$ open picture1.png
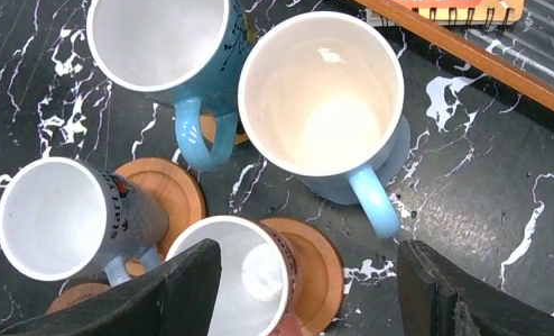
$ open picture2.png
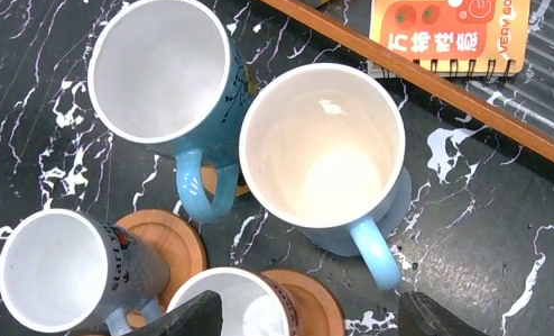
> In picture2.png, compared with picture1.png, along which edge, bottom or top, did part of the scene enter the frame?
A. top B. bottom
A
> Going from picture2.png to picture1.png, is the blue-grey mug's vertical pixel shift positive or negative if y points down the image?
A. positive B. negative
B
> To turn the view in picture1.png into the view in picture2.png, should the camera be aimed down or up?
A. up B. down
A
